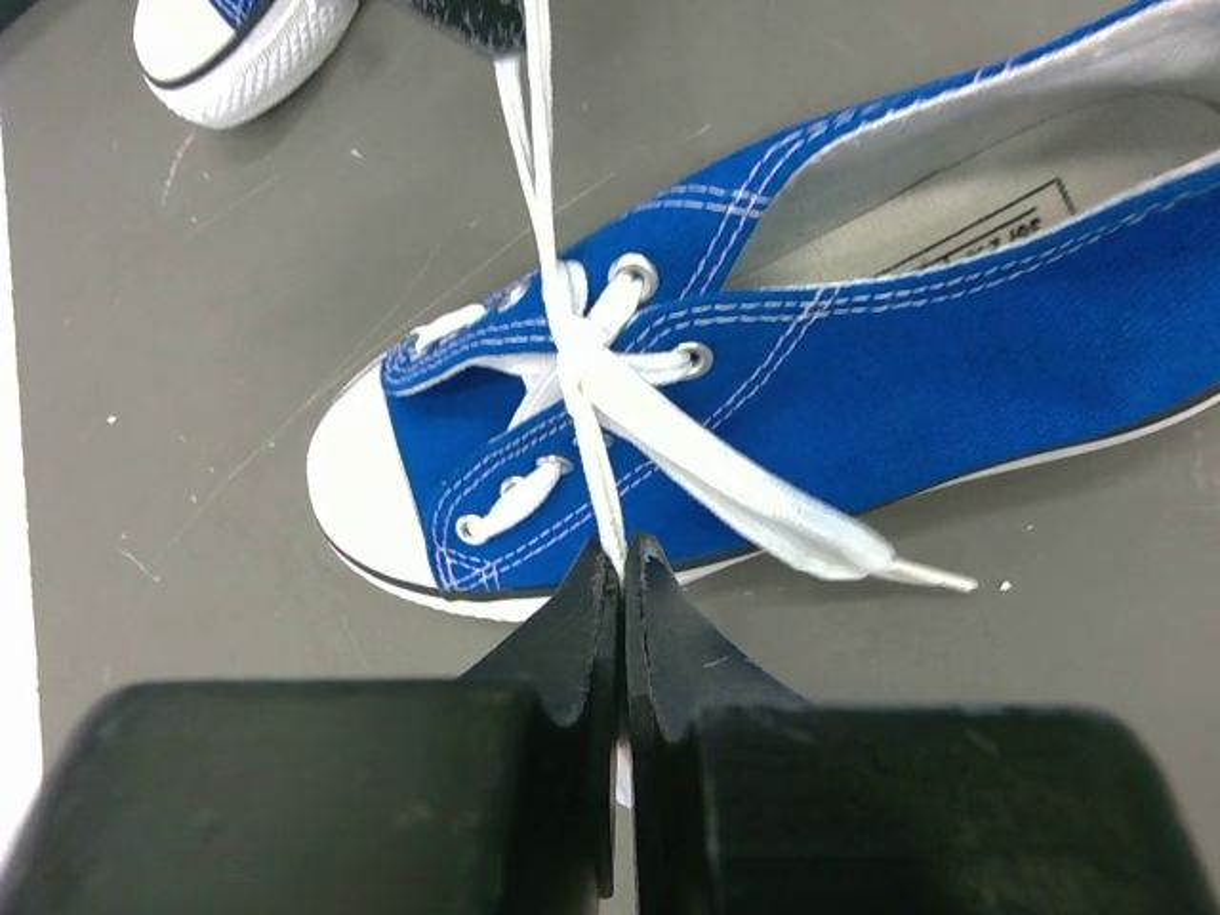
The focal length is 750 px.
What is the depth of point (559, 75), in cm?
23.2
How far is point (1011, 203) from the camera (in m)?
0.147
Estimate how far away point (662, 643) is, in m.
0.091
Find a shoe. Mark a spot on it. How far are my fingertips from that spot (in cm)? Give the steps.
Where the fingertips would meet: pixel (624, 554), depth: about 14.9 cm
Shoe: pixel (222, 61), depth: about 27.7 cm
Forward = object depth - fingertip depth = 27.7 - 14.9 = 12.8 cm
Right of the fingertips: about -15.1 cm
Down from the fingertips: about -16.8 cm
Straight-line distance = sqrt(forward^2 + right^2 + down^2) = sqrt(12.8^2 + (-15.1)^2 + (-16.8)^2) = 26.0 cm
